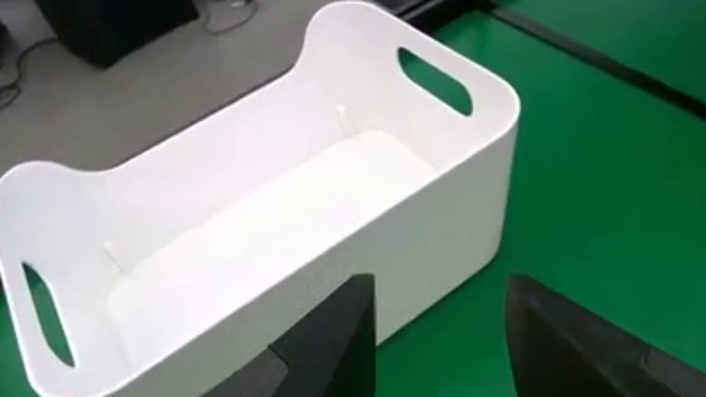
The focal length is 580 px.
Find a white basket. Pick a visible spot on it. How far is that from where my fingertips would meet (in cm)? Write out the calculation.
Where the fingertips would meet: at (440, 306), depth: about 11.0 cm
White basket: at (258, 209), depth: about 31.3 cm
Ahead = object depth - fingertip depth = 31.3 - 11.0 = 20.3 cm
Right of the fingertips: about -8.0 cm
Down from the fingertips: about -1.7 cm
Total distance = sqrt(ahead^2 + right^2 + down^2) = sqrt(20.3^2 + (-8.0)^2 + (-1.7)^2) = 21.9 cm
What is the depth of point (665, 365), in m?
0.069
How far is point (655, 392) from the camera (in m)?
0.063
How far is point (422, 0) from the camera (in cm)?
40.5
